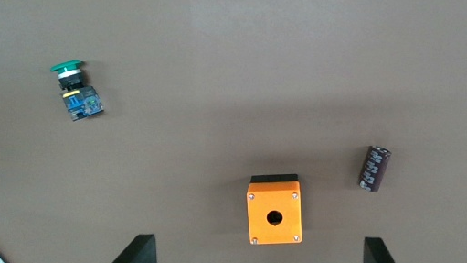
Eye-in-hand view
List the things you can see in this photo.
A green-topped push button switch, an orange box with a round hole, a dark cylindrical component and two dark gripper tips are in view on a grey-brown surface.

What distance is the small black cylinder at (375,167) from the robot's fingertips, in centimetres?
37.1 cm.

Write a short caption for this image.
Electrical parts on a plain surface

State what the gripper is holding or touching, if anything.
The gripper isn't holding anything.

